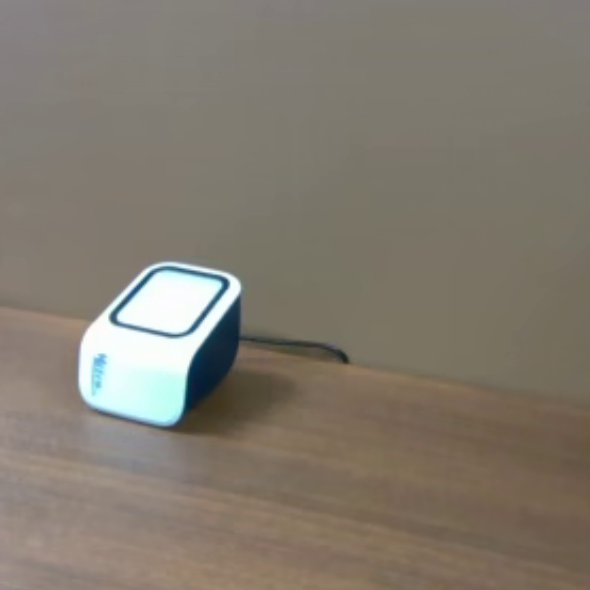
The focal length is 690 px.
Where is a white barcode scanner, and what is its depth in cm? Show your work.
Pixel: (160, 341)
Edge pixels: (92, 324), (233, 359)
Size in the image = sqrt((233 - 92)^2 + (359 - 324)^2) = 145 px
Real size ≈ 10.9 cm
Depth = focal length * real size / size in the image = 690 * 10.9 / 145 = 51.9 cm
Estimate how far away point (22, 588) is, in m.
0.348
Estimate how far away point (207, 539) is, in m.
0.398
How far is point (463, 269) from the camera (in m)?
0.598
